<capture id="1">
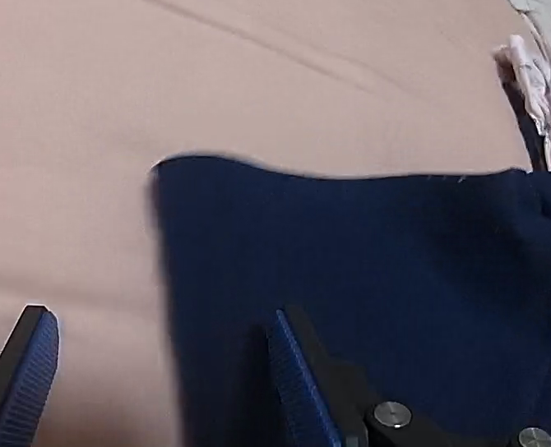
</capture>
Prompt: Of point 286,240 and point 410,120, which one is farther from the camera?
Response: point 410,120

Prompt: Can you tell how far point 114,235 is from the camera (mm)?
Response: around 134 millimetres

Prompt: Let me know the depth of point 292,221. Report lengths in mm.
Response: around 163 millimetres

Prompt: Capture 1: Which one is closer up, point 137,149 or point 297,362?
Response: point 297,362

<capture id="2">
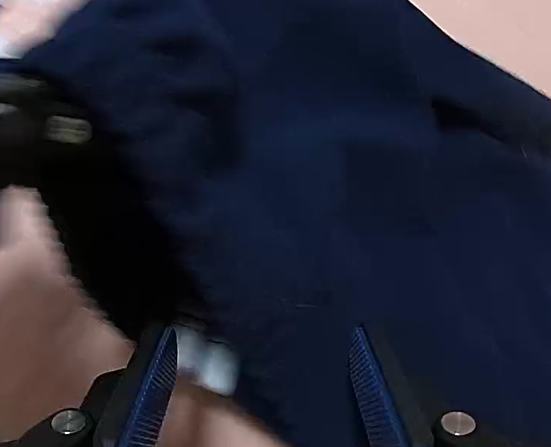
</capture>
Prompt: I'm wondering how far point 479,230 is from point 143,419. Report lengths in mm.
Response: around 156 millimetres

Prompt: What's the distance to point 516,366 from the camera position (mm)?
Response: around 164 millimetres

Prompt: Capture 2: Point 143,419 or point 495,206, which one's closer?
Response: point 143,419

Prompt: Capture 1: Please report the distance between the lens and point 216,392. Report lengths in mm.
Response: around 131 millimetres

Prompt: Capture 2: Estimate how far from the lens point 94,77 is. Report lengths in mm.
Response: around 109 millimetres

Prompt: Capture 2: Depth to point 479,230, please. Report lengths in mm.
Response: around 185 millimetres

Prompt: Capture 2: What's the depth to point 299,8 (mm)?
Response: around 168 millimetres

